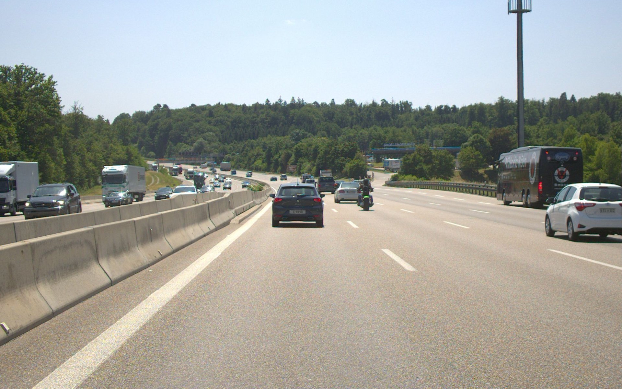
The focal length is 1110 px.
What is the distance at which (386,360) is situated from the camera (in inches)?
367

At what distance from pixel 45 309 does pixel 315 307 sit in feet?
11.0

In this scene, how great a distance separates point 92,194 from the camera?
169 feet

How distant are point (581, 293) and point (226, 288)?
4834mm

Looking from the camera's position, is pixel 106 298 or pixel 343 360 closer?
pixel 343 360

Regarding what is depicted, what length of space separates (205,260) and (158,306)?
287 inches

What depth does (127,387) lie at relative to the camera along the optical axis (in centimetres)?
802

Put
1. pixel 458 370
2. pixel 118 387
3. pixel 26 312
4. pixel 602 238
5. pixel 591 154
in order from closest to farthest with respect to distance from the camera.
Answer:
1. pixel 118 387
2. pixel 458 370
3. pixel 26 312
4. pixel 602 238
5. pixel 591 154

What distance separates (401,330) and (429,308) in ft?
6.87

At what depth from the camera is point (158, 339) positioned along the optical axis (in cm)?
1042

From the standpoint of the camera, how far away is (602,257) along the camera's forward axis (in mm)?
22439

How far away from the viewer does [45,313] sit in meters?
11.2

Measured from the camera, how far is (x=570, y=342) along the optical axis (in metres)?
10.5

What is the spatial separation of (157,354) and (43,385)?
156 centimetres

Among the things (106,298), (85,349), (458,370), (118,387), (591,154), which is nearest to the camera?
(118,387)

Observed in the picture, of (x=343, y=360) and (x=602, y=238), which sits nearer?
(x=343, y=360)

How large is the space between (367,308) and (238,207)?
27.7 m

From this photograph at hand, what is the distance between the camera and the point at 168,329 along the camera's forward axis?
36.3 ft

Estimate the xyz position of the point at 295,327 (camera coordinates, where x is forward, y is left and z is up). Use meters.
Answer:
(11.39, 0.14, -1.39)

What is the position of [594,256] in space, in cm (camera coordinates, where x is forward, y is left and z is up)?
(2246, -577, -133)

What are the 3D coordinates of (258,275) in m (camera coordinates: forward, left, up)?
(17.41, 0.80, -1.32)

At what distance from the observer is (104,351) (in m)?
9.69

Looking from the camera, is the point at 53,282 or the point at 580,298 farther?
the point at 580,298
